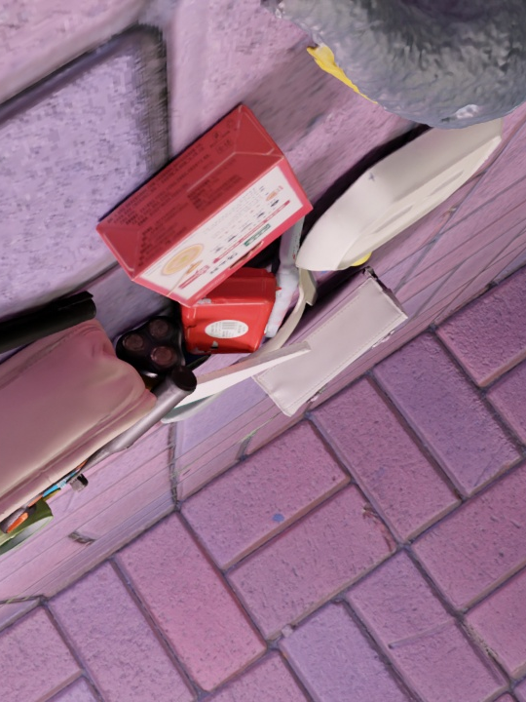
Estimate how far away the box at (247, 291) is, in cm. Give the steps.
Edge pixels: (302, 219), (188, 352)
Real size across the view ≈ 15.1 cm
Size in pixels = √((302 - 188)² + (352 - 219)²) = 175 px
Focal length ≈ 890 px
Depth = focal length · real size / size in pixels = 890 · 15.1 / 175 = 76.8 cm
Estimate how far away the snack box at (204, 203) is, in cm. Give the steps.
Edge pixels: (127, 276), (282, 151)
Real size across the view ≈ 12.6 cm
Size in pixels = √((282 - 127)² + (276 - 151)²) = 199 px
Depth = focal length · real size / size in pixels = 890 · 12.6 / 199 = 56.4 cm
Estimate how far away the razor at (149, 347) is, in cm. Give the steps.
Edge pixels: (119, 359), (176, 323)
Real size across the view ≈ 6.2 cm
Size in pixels = √((176 - 119)² + (359 - 323)²) = 67 px
Depth = focal length · real size / size in pixels = 890 · 6.2 / 67 = 82.4 cm
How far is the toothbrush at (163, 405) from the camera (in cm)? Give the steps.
Edge pixels: (74, 489), (192, 371)
Real size across the view ≈ 14.9 cm
Size in pixels = √((192 - 74)² + (489 - 371)²) = 167 px
Depth = focal length · real size / size in pixels = 890 · 14.9 / 167 = 79.4 cm
